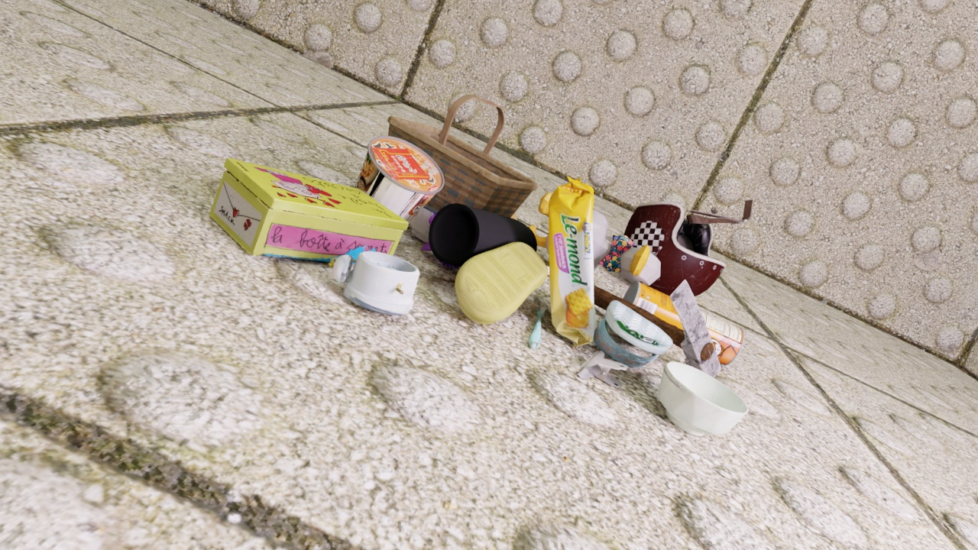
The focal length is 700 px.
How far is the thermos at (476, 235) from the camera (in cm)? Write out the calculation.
Edges: (430, 250), (528, 227)
Real size across the view ≈ 15.1 cm
Apparent size = √((528 - 430)² + (250 - 227)²) = 101 px
Distance from the camera = focal length × real size / apparent size = 700 × 15.1 / 101 = 104.7 cm
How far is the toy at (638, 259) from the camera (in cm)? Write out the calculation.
Edges: (531, 225), (659, 278)
Real size across the view ≈ 27.0 cm
Apparent size = √((659 - 531)² + (278 - 225)²) = 139 px
Distance from the camera = focal length × real size / apparent size = 700 × 27.0 / 139 = 136.0 cm
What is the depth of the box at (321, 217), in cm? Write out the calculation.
Edges: (215, 199), (399, 243)
Real size across the view ≈ 24.4 cm
Apparent size = √((399 - 215)² + (243 - 199)²) = 189 px
Distance from the camera = focal length × real size / apparent size = 700 × 24.4 / 189 = 90.4 cm
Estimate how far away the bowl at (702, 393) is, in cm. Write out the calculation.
Edges: (663, 370), (745, 414)
Real size across the view ≈ 12.2 cm
Apparent size = √((745 - 663)² + (414 - 370)²) = 93 px
Distance from the camera = focal length × real size / apparent size = 700 × 12.2 / 93 = 91.8 cm
